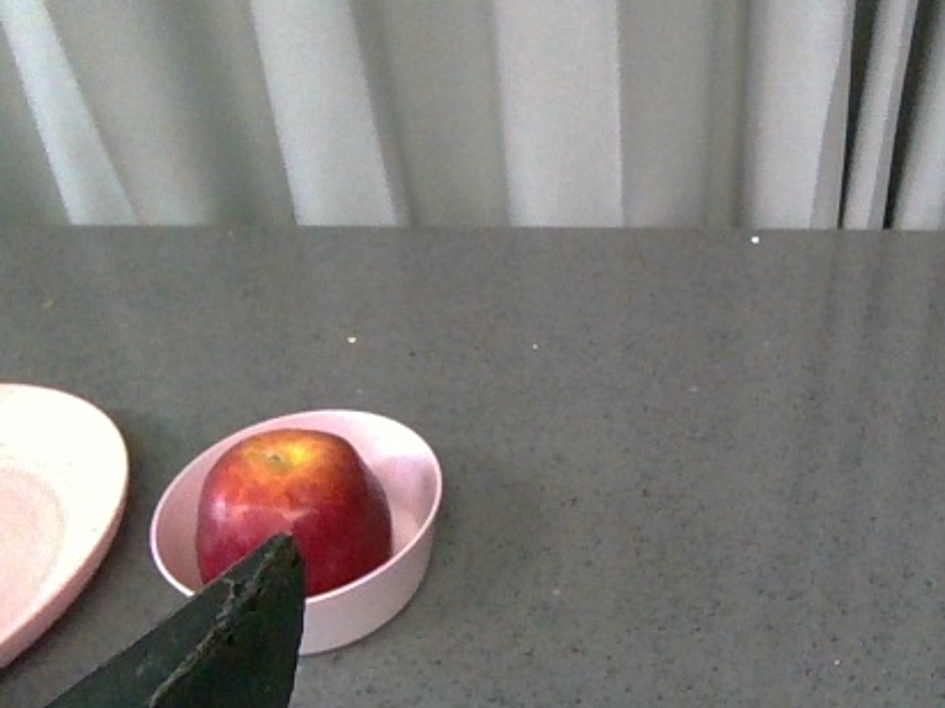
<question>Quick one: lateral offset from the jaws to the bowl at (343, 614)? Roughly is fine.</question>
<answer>Estimate: 11 centimeters left.</answer>
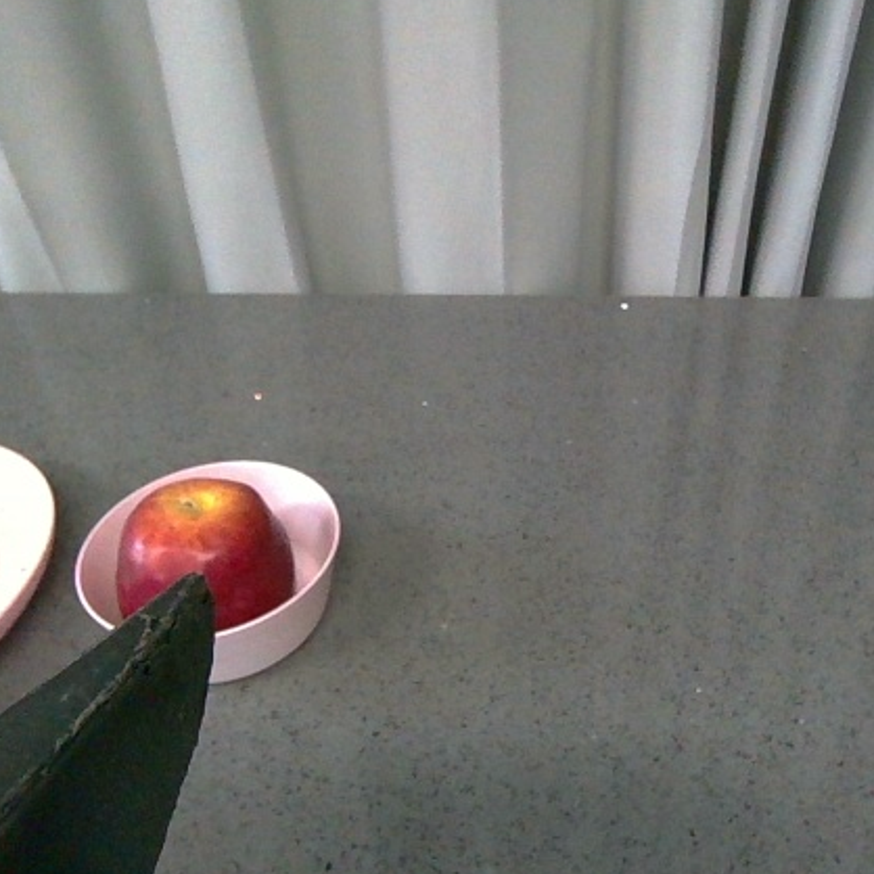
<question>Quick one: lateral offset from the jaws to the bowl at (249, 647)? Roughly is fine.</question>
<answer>Estimate: 11 centimeters left.</answer>
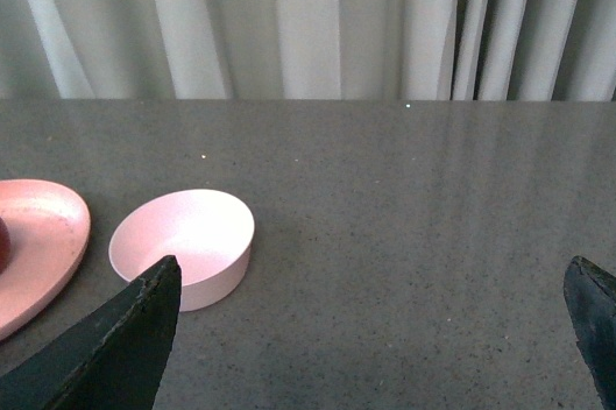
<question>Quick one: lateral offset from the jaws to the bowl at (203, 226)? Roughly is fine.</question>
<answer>Estimate: 13 centimeters left.</answer>
